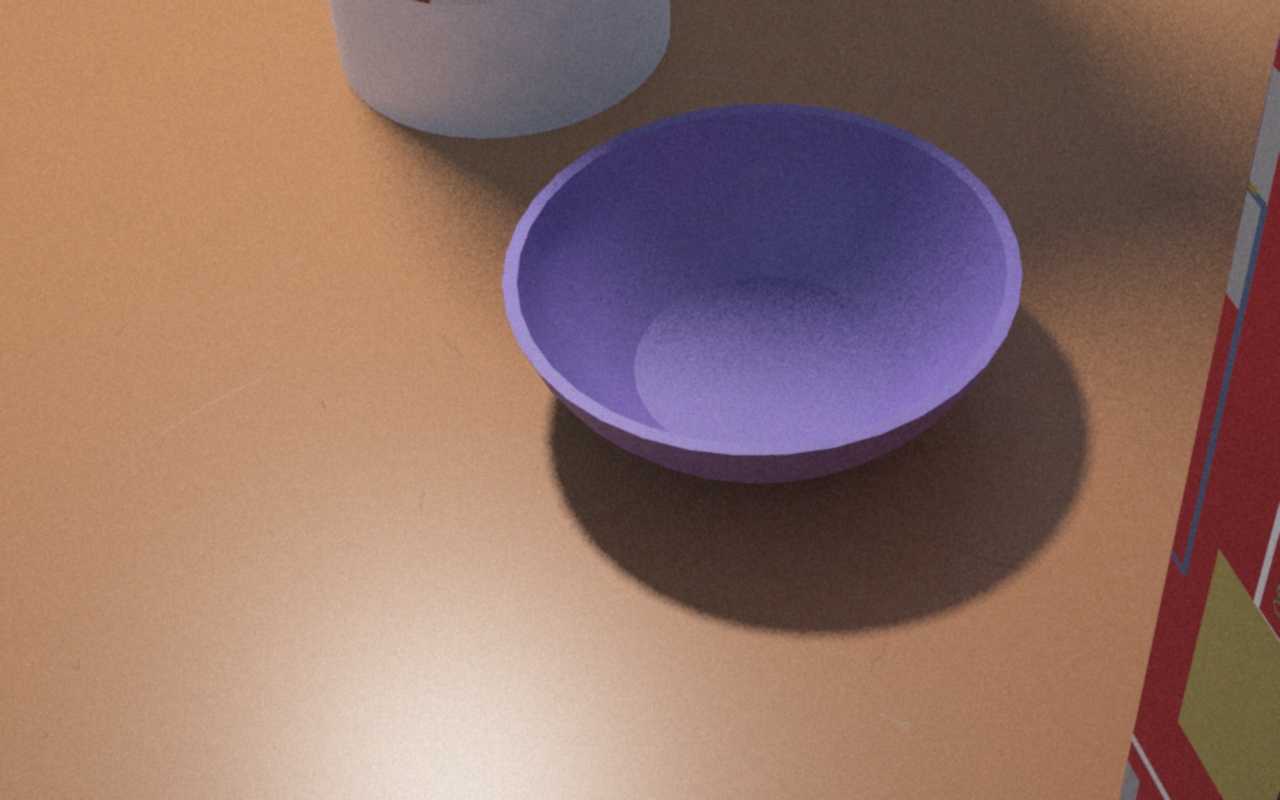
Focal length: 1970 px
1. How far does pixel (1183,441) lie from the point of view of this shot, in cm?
Pixel (1183,441) lies at roughly 40.9 cm from the camera.
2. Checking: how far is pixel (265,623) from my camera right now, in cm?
The camera sees pixel (265,623) at a depth of 39.1 cm.
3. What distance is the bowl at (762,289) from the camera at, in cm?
The camera is separated from the bowl at (762,289) by 44.3 cm.
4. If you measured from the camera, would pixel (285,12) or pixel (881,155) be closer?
Between pixel (285,12) and pixel (881,155), the one closer to the camera is pixel (881,155).
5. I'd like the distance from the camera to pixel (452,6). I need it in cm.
Pixel (452,6) appears at a camera distance of 46.5 cm.
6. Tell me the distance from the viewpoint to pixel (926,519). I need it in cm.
The range from the camera to pixel (926,519) is 39.9 cm.
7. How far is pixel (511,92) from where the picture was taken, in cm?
The distance between the lens and pixel (511,92) is 48.3 cm.
